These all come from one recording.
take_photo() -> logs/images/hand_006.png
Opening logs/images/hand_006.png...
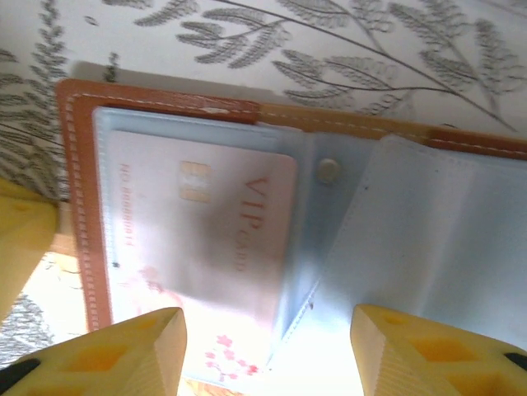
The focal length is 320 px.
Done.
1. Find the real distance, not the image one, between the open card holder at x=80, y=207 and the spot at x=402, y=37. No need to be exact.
roughly 11 centimetres
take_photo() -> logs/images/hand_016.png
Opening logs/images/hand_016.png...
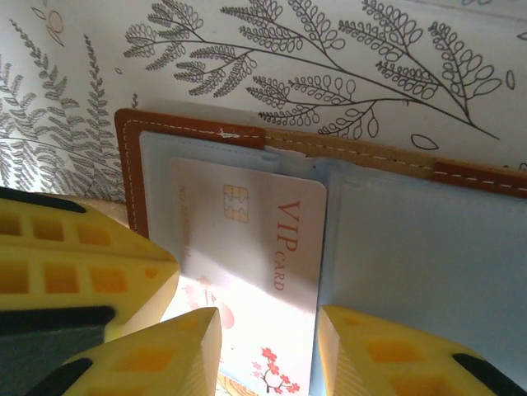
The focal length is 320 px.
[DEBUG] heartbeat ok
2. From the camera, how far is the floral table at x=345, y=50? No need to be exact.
8 centimetres.
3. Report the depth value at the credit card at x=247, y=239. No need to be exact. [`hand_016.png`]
The depth is 10 centimetres.
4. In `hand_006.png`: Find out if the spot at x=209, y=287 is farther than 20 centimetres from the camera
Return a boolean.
false
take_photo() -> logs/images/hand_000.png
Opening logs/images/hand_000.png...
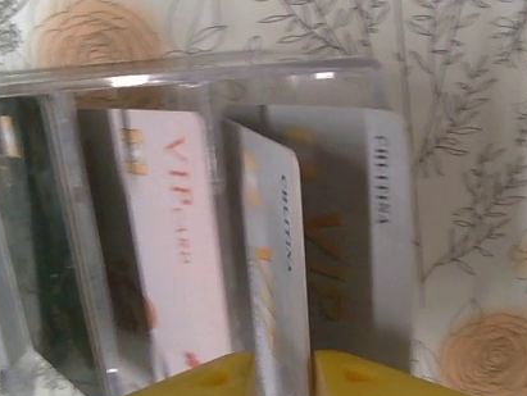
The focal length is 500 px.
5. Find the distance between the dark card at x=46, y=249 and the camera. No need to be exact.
13 centimetres from the camera.
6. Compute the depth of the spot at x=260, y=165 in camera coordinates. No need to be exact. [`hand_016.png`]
Depth: 9 centimetres.
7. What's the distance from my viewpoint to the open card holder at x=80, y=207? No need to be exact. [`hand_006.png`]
Somewhere near 10 centimetres.
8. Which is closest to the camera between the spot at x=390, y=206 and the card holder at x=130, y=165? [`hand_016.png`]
Closer: the spot at x=390, y=206
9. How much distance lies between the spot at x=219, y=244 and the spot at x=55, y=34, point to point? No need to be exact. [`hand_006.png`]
Roughly 8 centimetres in a straight line.
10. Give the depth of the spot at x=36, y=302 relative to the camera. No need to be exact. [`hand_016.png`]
I'd estimate 7 centimetres.
